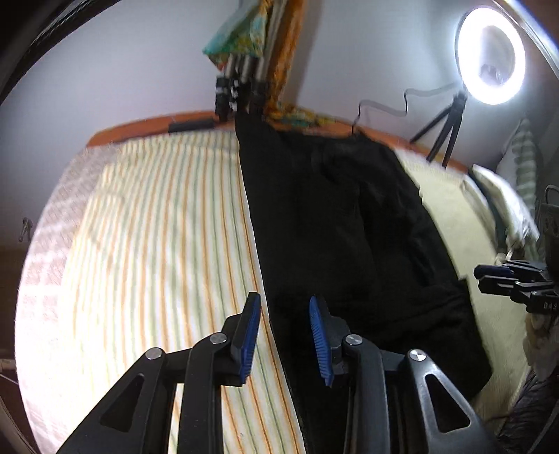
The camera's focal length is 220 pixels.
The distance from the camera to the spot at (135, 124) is 0.257 m.
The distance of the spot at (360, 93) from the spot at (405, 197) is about 0.228 m.
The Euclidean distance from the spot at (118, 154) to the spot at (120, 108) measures 0.129 m.
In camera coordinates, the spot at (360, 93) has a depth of 0.308 m.
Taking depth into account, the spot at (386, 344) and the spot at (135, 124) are 0.439 m apart.
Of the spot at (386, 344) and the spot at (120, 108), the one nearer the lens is the spot at (386, 344).
